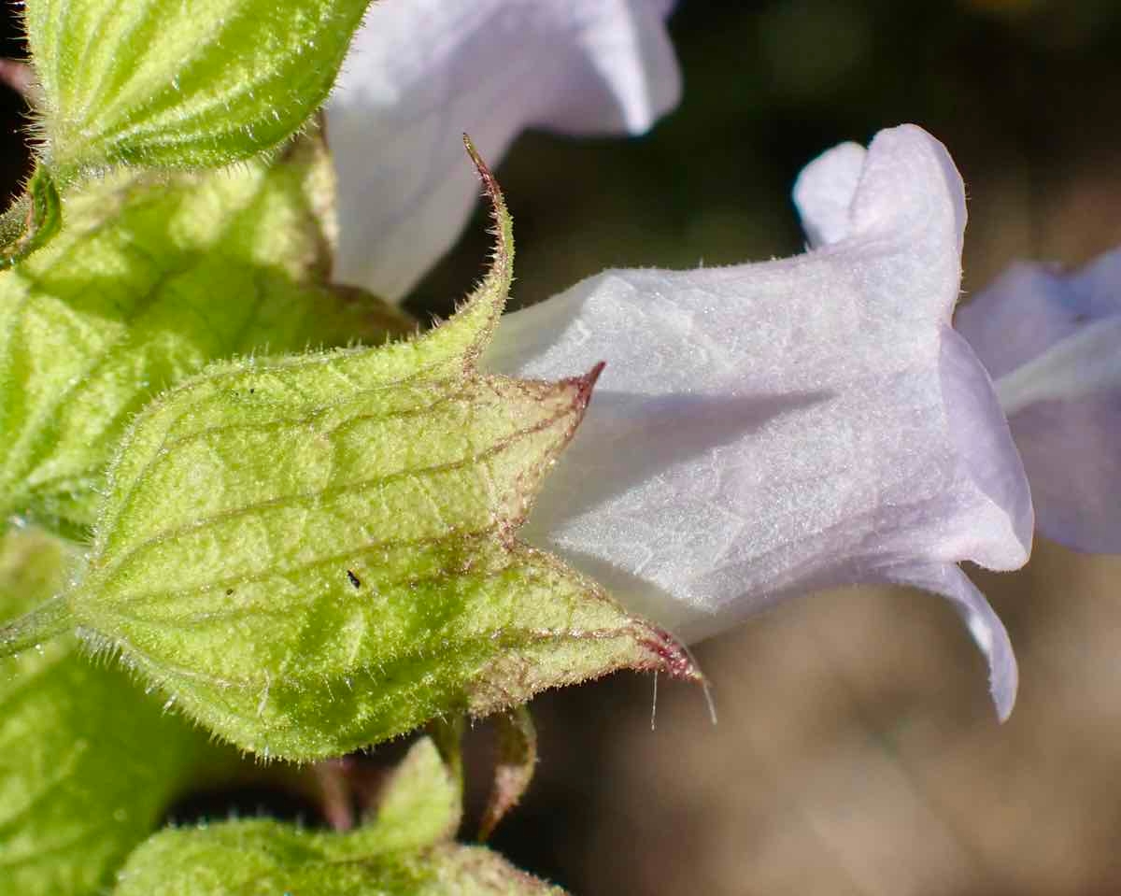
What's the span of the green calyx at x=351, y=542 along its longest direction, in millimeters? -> About 12 mm.
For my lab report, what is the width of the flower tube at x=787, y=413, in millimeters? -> About 11 mm.
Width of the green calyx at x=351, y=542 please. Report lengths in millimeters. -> About 8 mm.
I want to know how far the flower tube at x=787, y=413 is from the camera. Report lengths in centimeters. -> About 5.5 cm.
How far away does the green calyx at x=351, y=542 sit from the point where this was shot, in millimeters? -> About 52 mm.
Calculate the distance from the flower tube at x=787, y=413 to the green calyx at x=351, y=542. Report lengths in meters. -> About 0.010 m.
